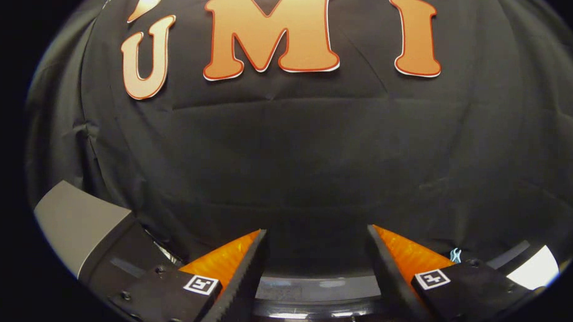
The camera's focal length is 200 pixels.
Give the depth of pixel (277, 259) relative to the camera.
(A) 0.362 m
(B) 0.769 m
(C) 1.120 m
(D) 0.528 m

B

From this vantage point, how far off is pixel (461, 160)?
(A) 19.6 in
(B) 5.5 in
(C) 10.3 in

A

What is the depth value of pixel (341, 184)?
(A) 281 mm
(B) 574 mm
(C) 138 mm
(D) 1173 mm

B

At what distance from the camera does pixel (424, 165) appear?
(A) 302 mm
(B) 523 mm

B

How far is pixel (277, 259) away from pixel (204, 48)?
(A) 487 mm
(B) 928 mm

B

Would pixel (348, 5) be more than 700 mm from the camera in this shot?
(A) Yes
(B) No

B

